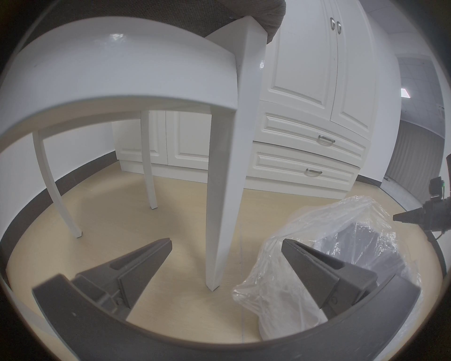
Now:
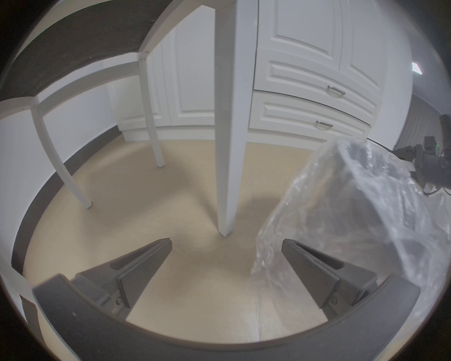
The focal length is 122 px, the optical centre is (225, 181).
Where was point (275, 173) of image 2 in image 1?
[264, 223]
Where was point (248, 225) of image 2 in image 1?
[234, 280]
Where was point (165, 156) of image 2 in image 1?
[159, 196]
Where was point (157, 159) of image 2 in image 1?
[150, 201]
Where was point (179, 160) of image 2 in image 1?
[172, 204]
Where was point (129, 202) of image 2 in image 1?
[118, 242]
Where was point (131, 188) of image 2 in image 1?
[121, 227]
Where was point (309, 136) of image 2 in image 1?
[299, 183]
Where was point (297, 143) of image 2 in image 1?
[287, 189]
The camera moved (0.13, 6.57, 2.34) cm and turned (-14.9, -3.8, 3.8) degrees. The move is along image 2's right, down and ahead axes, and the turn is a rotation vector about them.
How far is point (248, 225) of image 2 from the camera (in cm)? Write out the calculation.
In image 1: (234, 280)
Lens distortion: too large to triangulate
Depth by eye ≈ 28.7 cm
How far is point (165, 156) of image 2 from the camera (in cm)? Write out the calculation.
In image 1: (159, 196)
Lens distortion: too large to triangulate
Depth by eye ≈ 52.3 cm
